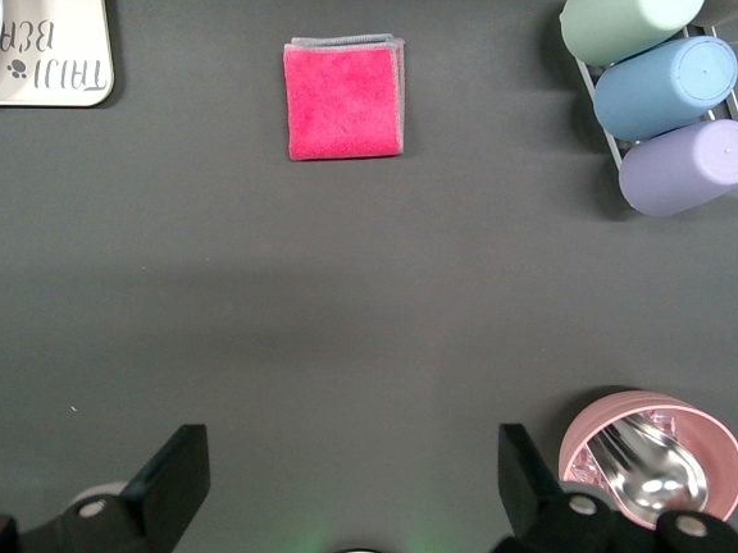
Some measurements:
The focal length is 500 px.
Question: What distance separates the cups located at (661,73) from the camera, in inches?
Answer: 14.7

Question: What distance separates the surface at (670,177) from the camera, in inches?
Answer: 16.2

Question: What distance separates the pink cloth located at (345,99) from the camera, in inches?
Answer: 19.9

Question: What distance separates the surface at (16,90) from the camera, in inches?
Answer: 21.2

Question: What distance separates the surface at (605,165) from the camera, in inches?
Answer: 20.9

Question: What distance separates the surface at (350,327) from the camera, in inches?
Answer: 23.6

